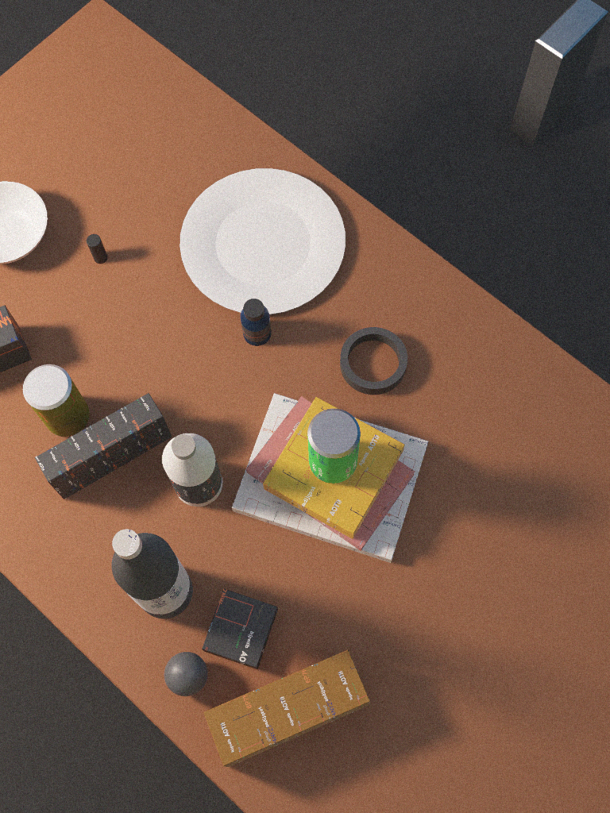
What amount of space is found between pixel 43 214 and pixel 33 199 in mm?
33

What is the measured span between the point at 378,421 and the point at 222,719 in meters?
0.473

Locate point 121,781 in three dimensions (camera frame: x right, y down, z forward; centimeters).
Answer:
(-35.0, 71.7, 194.9)

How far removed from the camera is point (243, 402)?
1.493 meters

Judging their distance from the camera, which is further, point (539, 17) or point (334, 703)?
point (539, 17)

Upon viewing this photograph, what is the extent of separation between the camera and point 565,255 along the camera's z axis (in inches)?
91.52

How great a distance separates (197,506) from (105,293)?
369mm

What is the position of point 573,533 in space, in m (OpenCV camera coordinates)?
(0.373, 0.177, 1.418)

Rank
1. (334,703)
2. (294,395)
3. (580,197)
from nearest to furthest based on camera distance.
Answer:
(334,703), (294,395), (580,197)

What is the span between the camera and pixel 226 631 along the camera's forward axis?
135.2 centimetres

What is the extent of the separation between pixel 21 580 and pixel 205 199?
0.640 metres

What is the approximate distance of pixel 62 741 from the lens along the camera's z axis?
6.482 ft

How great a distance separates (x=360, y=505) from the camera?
4.481 ft

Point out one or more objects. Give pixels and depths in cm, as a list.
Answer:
- bottle (255, 322): 145.9 cm

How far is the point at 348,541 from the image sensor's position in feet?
4.572

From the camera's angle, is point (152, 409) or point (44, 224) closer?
point (152, 409)

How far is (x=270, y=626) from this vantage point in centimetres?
135.4

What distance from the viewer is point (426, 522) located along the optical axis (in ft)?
4.682
